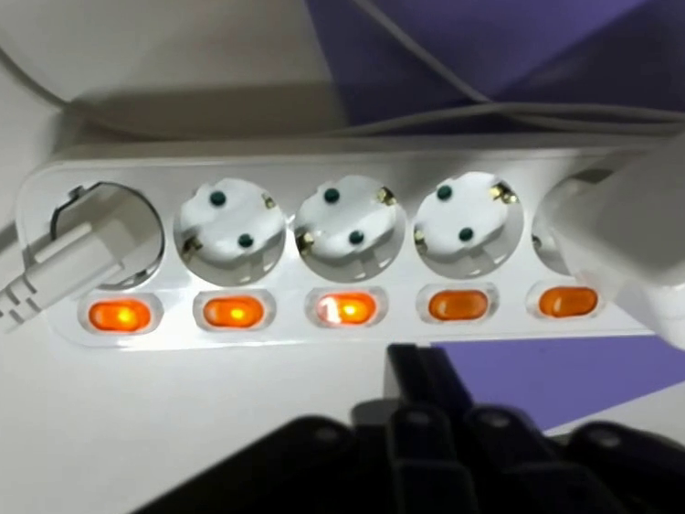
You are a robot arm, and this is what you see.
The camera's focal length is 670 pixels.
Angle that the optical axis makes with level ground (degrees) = 70
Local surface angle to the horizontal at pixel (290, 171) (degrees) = 7
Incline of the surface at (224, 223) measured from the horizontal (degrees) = 2
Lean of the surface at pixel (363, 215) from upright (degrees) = 67
